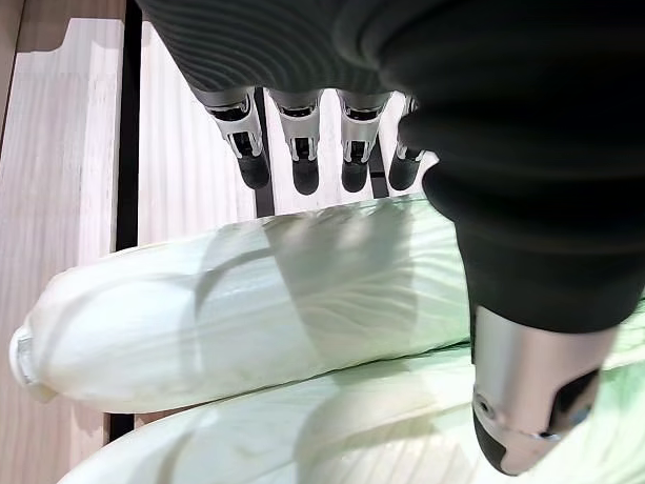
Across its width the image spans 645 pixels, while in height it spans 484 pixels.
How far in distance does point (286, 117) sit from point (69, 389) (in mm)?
126

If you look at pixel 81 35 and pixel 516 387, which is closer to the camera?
pixel 516 387

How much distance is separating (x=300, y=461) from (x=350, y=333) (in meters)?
0.053

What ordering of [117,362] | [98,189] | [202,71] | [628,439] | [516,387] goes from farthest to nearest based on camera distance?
[98,189], [628,439], [117,362], [202,71], [516,387]

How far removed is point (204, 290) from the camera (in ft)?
0.407

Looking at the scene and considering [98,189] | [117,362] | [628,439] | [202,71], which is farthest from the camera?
[98,189]

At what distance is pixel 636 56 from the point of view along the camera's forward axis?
37mm

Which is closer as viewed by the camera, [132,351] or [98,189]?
[132,351]

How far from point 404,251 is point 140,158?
0.168 metres

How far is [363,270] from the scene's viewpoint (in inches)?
5.22

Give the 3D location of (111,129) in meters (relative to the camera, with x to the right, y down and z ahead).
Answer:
(-0.127, -0.067, 0.207)

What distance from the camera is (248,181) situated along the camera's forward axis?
0.154 m

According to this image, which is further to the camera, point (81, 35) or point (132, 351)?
point (81, 35)

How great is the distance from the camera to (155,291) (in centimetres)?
12.1

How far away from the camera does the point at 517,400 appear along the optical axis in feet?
0.199

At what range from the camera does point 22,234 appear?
0.571ft

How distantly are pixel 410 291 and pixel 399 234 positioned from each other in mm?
24

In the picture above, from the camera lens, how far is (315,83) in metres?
0.084

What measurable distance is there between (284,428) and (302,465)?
0.018m

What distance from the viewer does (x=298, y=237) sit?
0.440 feet

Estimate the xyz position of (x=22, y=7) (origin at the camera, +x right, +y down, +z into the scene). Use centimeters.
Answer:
(-17.4, -13.6, 19.9)

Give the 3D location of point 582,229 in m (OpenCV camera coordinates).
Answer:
(0.036, -0.002, 0.045)

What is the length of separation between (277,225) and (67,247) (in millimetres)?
128
